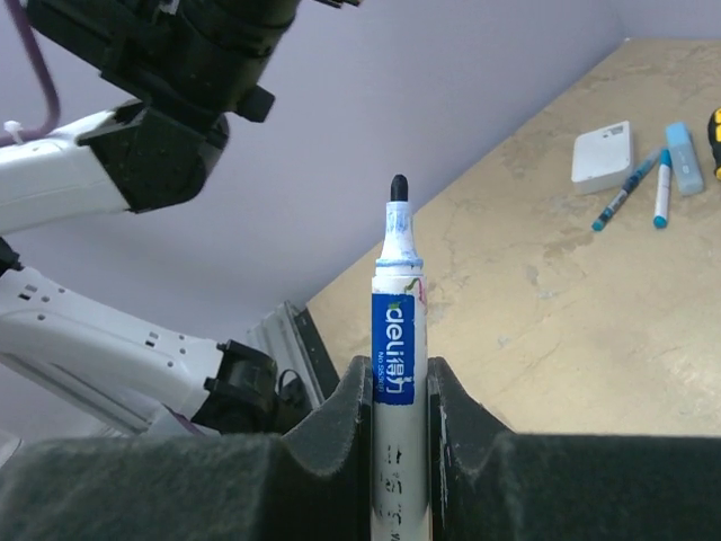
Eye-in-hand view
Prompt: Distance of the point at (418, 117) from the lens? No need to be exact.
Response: 75 cm

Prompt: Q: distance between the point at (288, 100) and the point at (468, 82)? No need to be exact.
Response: 28 cm

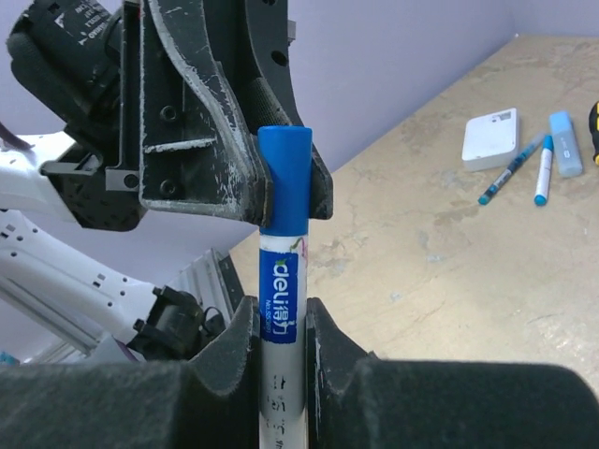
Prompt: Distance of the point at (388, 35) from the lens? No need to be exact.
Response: 73 cm

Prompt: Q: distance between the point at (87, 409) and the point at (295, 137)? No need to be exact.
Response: 9 cm

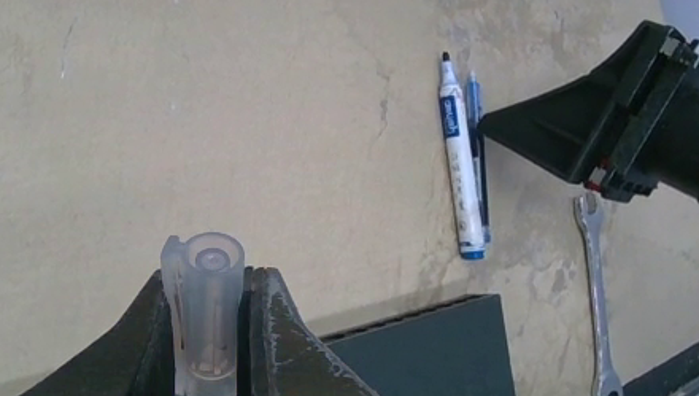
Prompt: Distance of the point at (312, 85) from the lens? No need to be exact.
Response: 39 cm

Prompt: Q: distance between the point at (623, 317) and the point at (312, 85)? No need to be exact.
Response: 36 cm

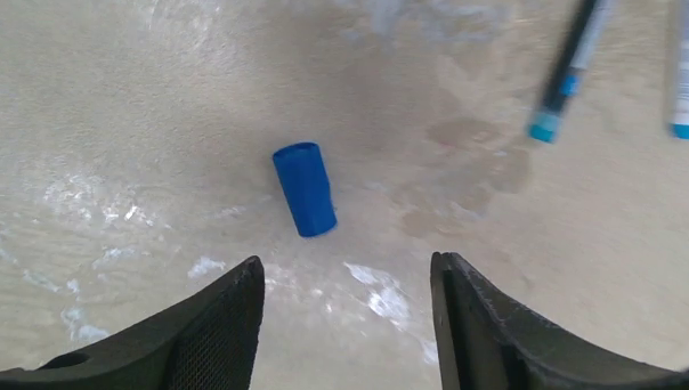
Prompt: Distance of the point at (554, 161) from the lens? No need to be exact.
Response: 19 cm

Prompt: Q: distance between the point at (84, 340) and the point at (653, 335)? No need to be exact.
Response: 25 cm

